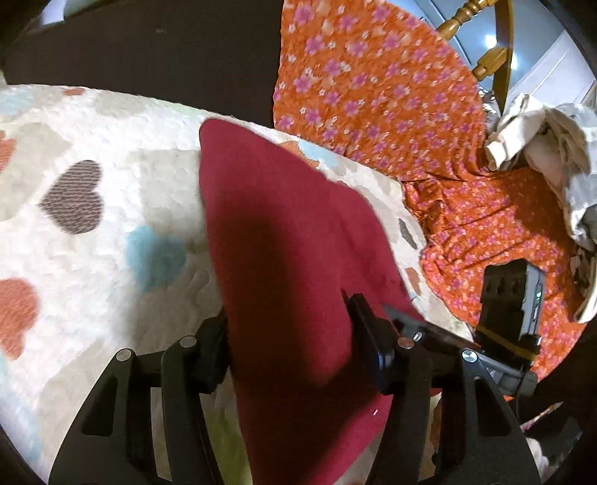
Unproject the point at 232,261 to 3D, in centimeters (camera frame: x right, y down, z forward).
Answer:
(-3.4, 0.9, 11.9)

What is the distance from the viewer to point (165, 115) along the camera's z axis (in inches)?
9.27

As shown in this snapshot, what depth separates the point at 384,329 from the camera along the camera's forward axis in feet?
0.281

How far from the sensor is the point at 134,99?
218 millimetres

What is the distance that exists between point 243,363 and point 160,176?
193mm

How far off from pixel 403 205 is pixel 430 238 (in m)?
0.123

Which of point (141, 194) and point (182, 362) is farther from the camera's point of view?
point (141, 194)

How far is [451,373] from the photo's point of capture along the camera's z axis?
0.060 meters

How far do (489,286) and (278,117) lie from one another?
40.9 cm

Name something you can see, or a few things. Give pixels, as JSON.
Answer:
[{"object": "heart quilt", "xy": [93, 231]}, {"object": "maroon garment", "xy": [284, 239]}]

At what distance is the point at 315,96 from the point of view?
0.342 m

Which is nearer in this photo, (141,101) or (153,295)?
(153,295)

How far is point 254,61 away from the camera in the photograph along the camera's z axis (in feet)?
0.862

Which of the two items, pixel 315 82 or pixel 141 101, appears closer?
pixel 141 101

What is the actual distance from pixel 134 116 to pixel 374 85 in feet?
1.286

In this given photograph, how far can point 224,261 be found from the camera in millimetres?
120

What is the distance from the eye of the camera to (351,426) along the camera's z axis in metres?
0.079

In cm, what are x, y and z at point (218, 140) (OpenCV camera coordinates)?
(-6.8, -9.0, 17.8)
